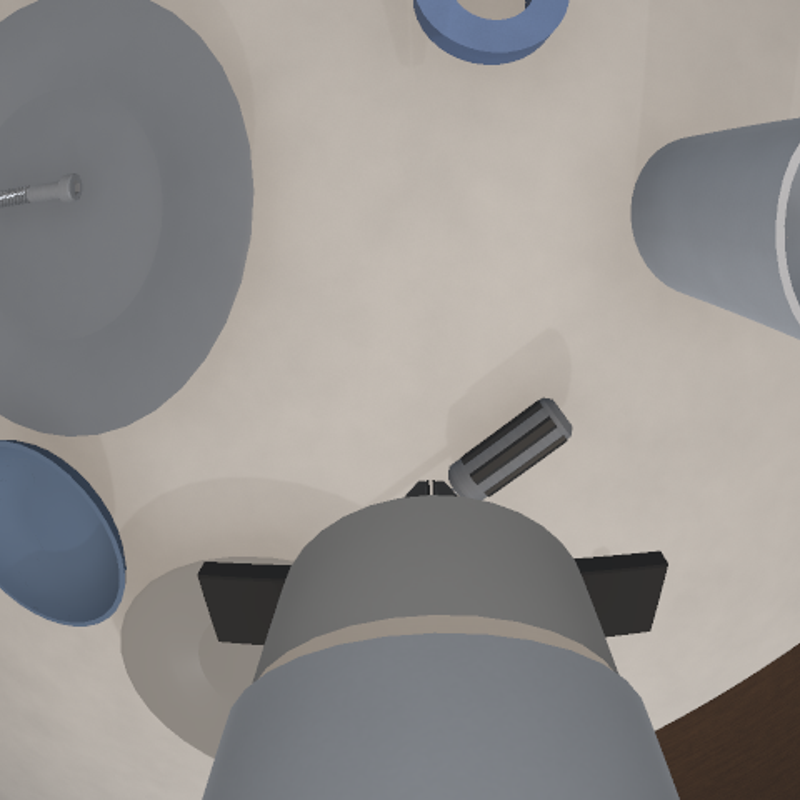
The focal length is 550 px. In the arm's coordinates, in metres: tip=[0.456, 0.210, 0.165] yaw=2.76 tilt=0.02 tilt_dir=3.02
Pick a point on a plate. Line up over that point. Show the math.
Plate: pixel (97, 262)
Going straight down, the gripper lands at: (424, 402)
Gap right in the image: about -0.142 m
Gap up in the image: about 0.071 m
Image right, in the arm's axes = (cos(yaw), sin(yaw)) = (cos(2.76), sin(2.76)) = (-0.928, 0.372)
Image up, in the arm's axes = (-sin(yaw), cos(yaw)) = (-0.372, -0.928)
Move = gap right * image right + gap up * image up = -0.142 * (-0.928, 0.372) + 0.071 * (-0.372, -0.928) = (0.105, -0.119) m
Target = tip + move = (0.456, 0.210) + (0.105, -0.119) = (0.561, 0.091) m
Length of the move = sqrt(0.105^2 + (-0.119)^2) = 0.159 m
Lined up before the move (within 0.02 m)? 0.159 >= 0.02, so no
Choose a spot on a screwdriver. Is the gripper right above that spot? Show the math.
Screwdriver: pixel (510, 450)
Going straight down, the gripper lands at: (424, 402)
Gap right in the image: about 0.034 m
Gap up in the image: about -0.015 m
Image right, in the arm's axes = (cos(yaw), sin(yaw)) = (cos(2.76), sin(2.76)) = (-0.928, 0.372)
Image up, in the arm's axes = (-sin(yaw), cos(yaw)) = (-0.372, -0.928)
Move = gap right * image right + gap up * image up = 0.034 * (-0.928, 0.372) + (-0.015) * (-0.372, -0.928) = (-0.026, 0.027) m
Target = tip + move = (0.456, 0.210) + (-0.026, 0.027) = (0.430, 0.237) m
Length of the move = sqrt((-0.026)^2 + 0.027^2) = 0.037 m
Lined up (within 0.02 m)? 0.037 >= 0.02, so no
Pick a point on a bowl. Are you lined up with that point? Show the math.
Bowl: pixel (40, 532)
Going straight down, the gripper lands at: (424, 402)
Gap right in the image: about -0.220 m
Gap up in the image: about -0.070 m
Image right, in the arm's axes = (cos(yaw), sin(yaw)) = (cos(2.76), sin(2.76)) = (-0.928, 0.372)
Image up, in the arm's axes = (-sin(yaw), cos(yaw)) = (-0.372, -0.928)
Move = gap right * image right + gap up * image up = -0.220 * (-0.928, 0.372) + (-0.070) * (-0.372, -0.928) = (0.230, -0.017) m
Target = tip + move = (0.456, 0.210) + (0.230, -0.017) = (0.686, 0.193) m
Length of the move = sqrt(0.230^2 + (-0.017)^2) = 0.231 m
Lined up (within 0.02 m)? 0.231 >= 0.02, so no
